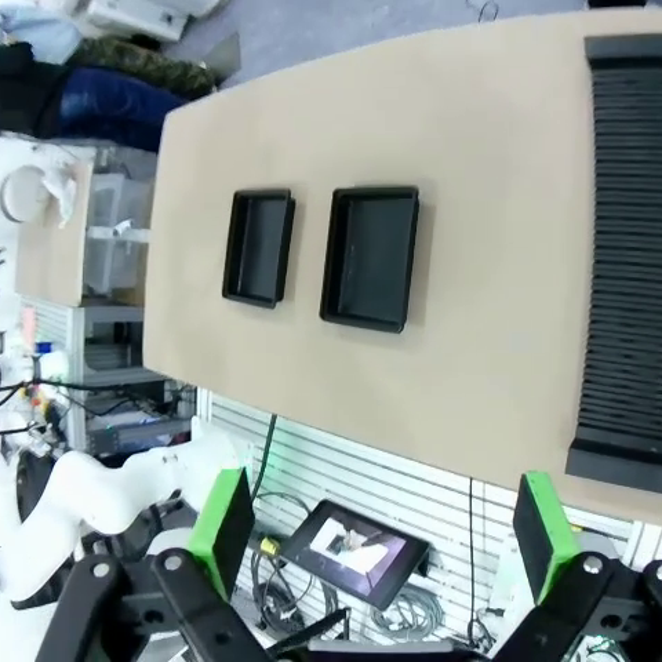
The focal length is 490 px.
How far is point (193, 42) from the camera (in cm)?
242.0
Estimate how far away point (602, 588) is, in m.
0.08
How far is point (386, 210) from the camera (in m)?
0.66
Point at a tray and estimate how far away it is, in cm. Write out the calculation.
Pixel: (371, 235)
Opposite edges: (362, 327), (377, 187)
Span in the image = √((377 − 362)² + (327 − 187)²) = 141 px
Actual span ≈ 18.8 cm
Depth = focal length × actual span / span in the image = 490 × 18.8 / 141 = 65.3 cm
